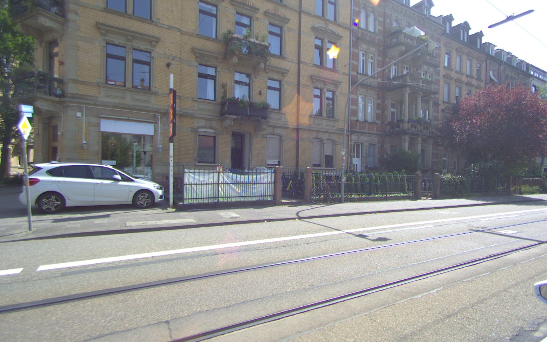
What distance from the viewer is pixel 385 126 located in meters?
24.4

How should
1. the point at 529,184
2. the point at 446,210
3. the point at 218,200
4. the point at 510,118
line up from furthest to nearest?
1. the point at 529,184
2. the point at 510,118
3. the point at 446,210
4. the point at 218,200

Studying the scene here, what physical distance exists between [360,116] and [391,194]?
9337 millimetres

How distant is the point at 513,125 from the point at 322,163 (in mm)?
14659

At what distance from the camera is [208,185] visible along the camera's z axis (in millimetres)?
10750

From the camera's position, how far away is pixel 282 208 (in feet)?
35.1

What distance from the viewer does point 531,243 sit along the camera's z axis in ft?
20.7

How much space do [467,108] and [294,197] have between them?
19.9 meters

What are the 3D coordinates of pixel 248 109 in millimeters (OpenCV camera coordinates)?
(-1630, -3711, 16957)

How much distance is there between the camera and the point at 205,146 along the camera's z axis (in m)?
20.6

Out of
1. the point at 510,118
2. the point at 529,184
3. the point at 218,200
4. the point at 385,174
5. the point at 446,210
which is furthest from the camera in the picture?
the point at 529,184

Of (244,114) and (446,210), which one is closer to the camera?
(446,210)

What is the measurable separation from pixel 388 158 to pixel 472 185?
295 inches

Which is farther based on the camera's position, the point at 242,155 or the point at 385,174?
the point at 242,155

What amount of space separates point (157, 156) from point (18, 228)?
896 cm

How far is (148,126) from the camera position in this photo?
14971 mm

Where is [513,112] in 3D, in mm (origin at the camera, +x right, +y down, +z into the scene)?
(18273, -4474, 21518)

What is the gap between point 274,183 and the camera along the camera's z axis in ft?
39.8

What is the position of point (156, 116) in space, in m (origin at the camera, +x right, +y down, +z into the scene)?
(-6.47, -2.95, 15.22)

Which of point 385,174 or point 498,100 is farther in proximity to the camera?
point 498,100

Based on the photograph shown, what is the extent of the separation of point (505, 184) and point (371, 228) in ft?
76.8

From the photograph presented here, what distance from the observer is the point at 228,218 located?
8453 mm

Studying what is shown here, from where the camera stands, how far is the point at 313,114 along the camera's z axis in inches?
806
